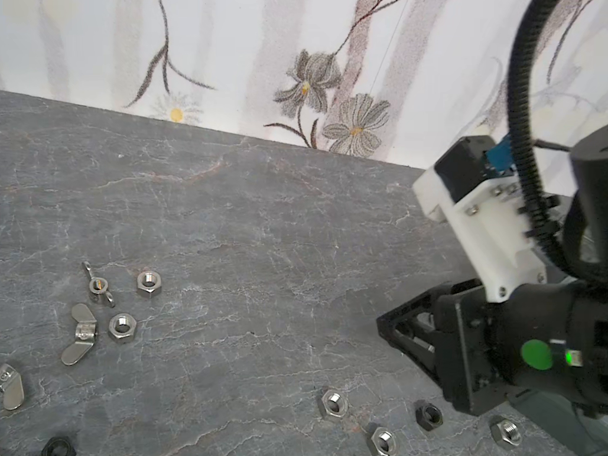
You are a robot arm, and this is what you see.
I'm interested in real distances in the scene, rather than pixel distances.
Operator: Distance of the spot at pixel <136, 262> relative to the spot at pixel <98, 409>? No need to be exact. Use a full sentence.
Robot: Between the spot at pixel <98, 409> and the spot at pixel <136, 262>, the distance is 15 cm.
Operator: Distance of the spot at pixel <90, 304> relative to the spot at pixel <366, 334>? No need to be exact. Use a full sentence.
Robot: Between the spot at pixel <366, 334> and the spot at pixel <90, 304>, the distance is 29 cm.
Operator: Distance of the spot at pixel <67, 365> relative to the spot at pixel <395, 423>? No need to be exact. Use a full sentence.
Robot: Between the spot at pixel <395, 423> and the spot at pixel <67, 365>, the distance is 30 cm.
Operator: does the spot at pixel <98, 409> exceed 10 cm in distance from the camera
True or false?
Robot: True.
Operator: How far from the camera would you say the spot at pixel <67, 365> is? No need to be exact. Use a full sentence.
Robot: The range from the camera to the spot at pixel <67, 365> is 31 cm.
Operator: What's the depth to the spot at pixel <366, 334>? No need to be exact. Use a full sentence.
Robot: Looking through the camera, the spot at pixel <366, 334> is about 44 cm away.
